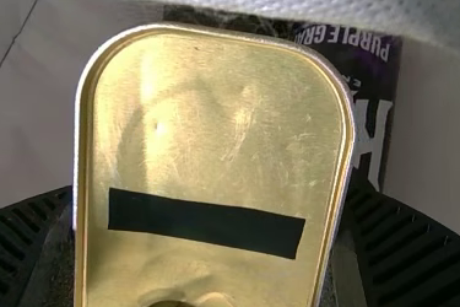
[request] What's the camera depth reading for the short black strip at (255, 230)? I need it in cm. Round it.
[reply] Approximately 10 cm.
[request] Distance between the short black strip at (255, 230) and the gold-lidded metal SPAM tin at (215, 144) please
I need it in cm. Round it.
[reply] Approximately 2 cm.
